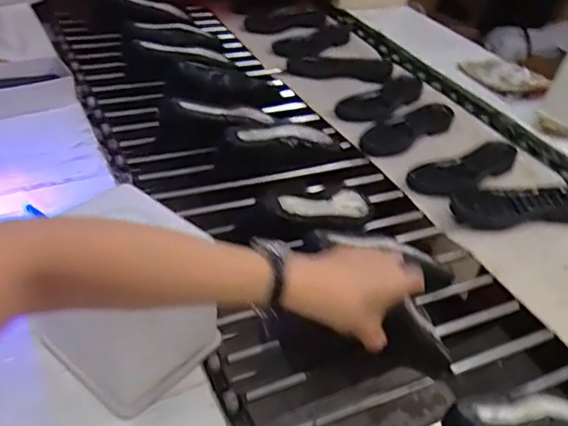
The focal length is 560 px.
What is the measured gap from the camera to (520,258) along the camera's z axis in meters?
0.877

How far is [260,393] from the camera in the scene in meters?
0.653

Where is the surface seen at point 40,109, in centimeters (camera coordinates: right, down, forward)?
(-46.3, -19.7, 106.2)

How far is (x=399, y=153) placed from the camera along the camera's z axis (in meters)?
1.124

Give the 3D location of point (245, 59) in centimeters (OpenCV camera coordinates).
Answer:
(-9.6, -38.8, 141.1)

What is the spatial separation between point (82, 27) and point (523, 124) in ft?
3.774

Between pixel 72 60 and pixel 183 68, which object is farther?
pixel 72 60

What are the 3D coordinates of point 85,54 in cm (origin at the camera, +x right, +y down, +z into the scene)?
(-46.3, -37.0, 130.5)

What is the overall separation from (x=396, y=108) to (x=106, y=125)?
60.8 cm

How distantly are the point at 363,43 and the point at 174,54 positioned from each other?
0.553 metres

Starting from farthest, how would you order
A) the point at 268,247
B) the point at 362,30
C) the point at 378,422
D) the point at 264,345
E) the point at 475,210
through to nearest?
the point at 362,30 → the point at 475,210 → the point at 378,422 → the point at 264,345 → the point at 268,247

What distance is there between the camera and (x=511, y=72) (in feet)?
4.507

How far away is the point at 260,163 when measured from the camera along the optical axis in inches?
39.31

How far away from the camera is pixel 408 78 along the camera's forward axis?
1.322 metres

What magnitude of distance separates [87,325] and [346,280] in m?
0.255

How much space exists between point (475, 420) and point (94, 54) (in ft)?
3.794

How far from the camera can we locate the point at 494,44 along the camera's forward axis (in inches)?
97.39

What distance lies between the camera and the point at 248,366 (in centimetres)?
70.5

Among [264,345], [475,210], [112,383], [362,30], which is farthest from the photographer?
[362,30]

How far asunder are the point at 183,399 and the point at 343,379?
19.6 cm

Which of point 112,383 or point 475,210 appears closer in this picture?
point 112,383

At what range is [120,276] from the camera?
35.9cm

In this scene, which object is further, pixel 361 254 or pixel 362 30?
pixel 362 30
